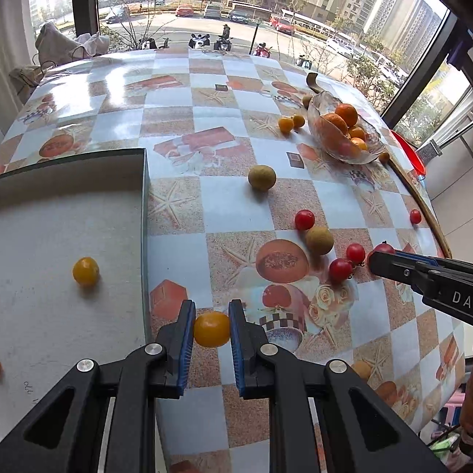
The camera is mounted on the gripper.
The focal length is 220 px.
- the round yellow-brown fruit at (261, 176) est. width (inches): 1.1
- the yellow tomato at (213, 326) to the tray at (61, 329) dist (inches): 5.1
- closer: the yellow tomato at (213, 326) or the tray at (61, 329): yellow tomato
